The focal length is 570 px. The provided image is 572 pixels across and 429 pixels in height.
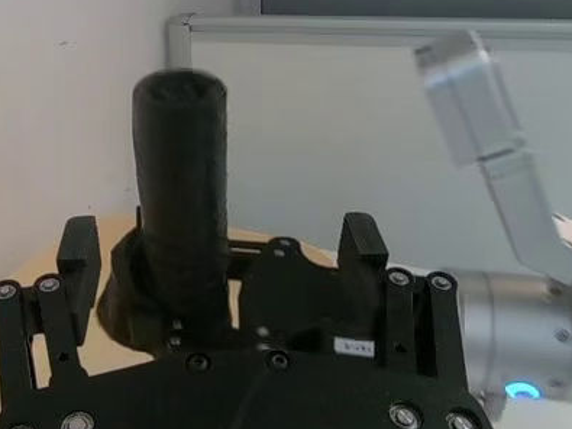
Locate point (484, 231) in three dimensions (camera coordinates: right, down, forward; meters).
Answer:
(0.255, 0.020, 0.779)

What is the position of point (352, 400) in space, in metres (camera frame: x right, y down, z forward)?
(0.013, 0.037, 0.117)

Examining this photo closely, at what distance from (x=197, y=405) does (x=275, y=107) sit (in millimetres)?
668

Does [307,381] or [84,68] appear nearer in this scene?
[307,381]

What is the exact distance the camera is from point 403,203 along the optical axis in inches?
30.84

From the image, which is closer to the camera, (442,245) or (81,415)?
(81,415)

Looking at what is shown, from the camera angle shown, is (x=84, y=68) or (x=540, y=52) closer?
(x=84, y=68)

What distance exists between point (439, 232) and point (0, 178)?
55.6cm

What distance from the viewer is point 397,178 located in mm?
770

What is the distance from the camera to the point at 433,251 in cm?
80.6

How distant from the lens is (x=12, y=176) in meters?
0.48

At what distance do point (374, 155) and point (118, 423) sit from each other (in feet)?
2.23

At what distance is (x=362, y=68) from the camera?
0.71m

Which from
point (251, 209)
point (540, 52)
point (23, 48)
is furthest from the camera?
point (251, 209)

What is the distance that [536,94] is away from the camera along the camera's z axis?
27.40 inches

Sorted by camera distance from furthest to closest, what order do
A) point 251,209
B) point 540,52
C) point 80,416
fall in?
point 251,209 > point 540,52 > point 80,416

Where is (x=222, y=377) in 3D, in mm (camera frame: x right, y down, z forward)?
(-13, 33, 118)

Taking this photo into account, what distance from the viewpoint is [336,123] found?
0.75 meters

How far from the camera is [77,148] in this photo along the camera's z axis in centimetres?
56.1

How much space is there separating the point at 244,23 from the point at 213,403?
0.65 m

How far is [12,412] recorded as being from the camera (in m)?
0.11

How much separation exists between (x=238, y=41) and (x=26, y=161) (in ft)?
1.11

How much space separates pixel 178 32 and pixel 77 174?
9.37 inches
